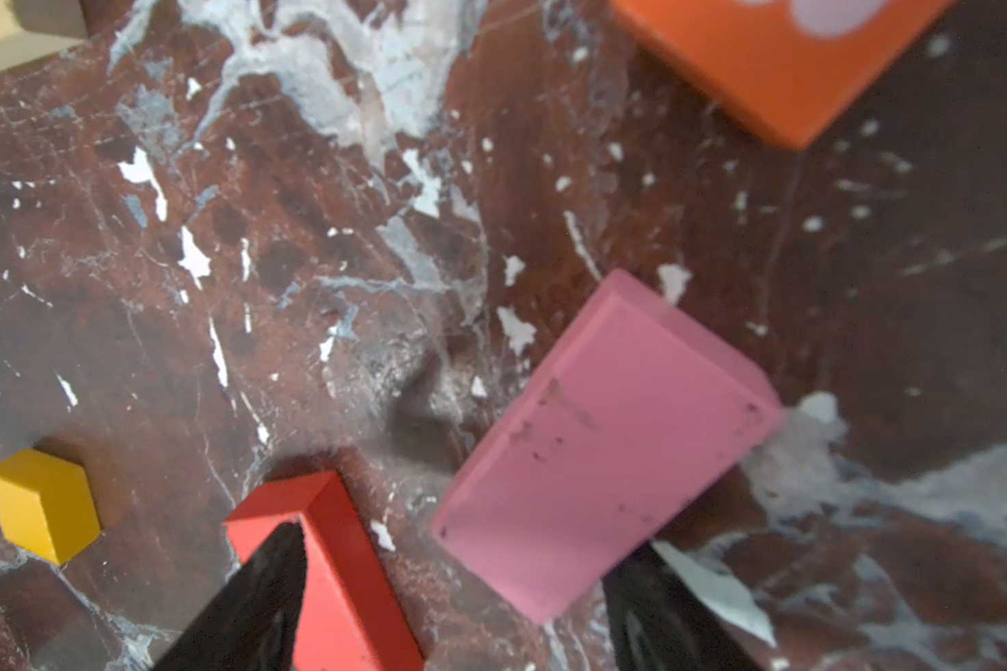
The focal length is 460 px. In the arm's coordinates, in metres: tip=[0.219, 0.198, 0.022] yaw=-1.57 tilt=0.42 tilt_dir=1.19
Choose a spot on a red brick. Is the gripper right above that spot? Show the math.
Red brick: at (349, 556)
Going straight down, the gripper lands at: (442, 545)
Error right in the picture: about -0.027 m
Error up in the picture: about -0.019 m
Picture right, in the arm's axes = (cos(yaw), sin(yaw)) = (cos(-1.57), sin(-1.57)) = (0.001, -1.000)
Picture up, in the arm's axes = (-sin(yaw), cos(yaw)) = (1.000, 0.001)
Move = error right * picture right + error up * picture up = -0.027 * (0.001, -1.000) + (-0.019) * (1.000, 0.001) = (-0.019, 0.027) m
Target = tip + move = (0.219, 0.198) + (-0.019, 0.027) = (0.200, 0.225) m
Distance to move = sqrt((-0.019)^2 + 0.027^2) = 0.033 m
Lined up (within 0.02 m)? 0.033 >= 0.02, so no
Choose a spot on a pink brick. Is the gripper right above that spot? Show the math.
Pink brick: at (603, 471)
Going straight down, the gripper lands at: (442, 545)
Error right in the picture: about 0.029 m
Error up in the picture: about 0.026 m
Picture right, in the arm's axes = (cos(yaw), sin(yaw)) = (cos(-1.57), sin(-1.57)) = (0.001, -1.000)
Picture up, in the arm's axes = (-sin(yaw), cos(yaw)) = (1.000, 0.001)
Move = error right * picture right + error up * picture up = 0.029 * (0.001, -1.000) + 0.026 * (1.000, 0.001) = (0.026, -0.029) m
Target = tip + move = (0.219, 0.198) + (0.026, -0.029) = (0.245, 0.169) m
Distance to move = sqrt(0.026^2 + (-0.029)^2) = 0.039 m
Lined up (within 0.02 m)? 0.039 >= 0.02, so no
